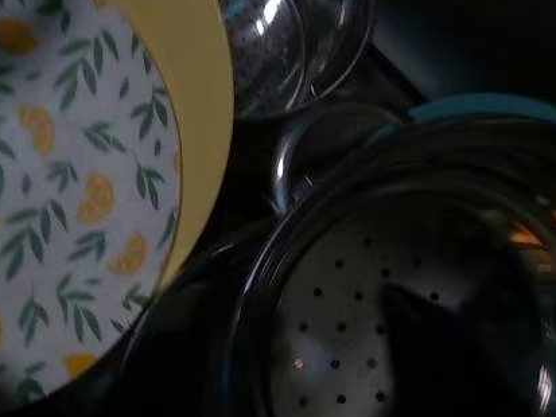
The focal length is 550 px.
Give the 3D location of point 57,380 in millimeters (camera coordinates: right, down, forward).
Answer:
(-79, 62, 190)

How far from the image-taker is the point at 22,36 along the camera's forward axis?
7.48 inches

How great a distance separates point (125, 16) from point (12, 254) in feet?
0.315

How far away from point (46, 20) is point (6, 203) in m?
0.067

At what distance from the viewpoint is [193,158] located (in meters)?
0.199

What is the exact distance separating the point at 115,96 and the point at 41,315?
8.5 centimetres

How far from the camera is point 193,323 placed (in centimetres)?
12.1

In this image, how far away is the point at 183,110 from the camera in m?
0.200

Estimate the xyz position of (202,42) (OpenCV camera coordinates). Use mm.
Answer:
(-27, -59, 194)

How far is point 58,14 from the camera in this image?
0.634 ft

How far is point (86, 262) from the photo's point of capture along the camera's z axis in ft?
0.648

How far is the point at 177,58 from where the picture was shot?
0.199 meters

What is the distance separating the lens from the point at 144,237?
0.663 feet

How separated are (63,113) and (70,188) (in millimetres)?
28

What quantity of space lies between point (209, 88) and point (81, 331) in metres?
0.100

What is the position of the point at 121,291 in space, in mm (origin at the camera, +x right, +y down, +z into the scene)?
(-58, 31, 200)

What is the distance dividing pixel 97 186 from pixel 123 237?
0.021 metres

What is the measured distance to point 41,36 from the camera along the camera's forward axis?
0.631ft
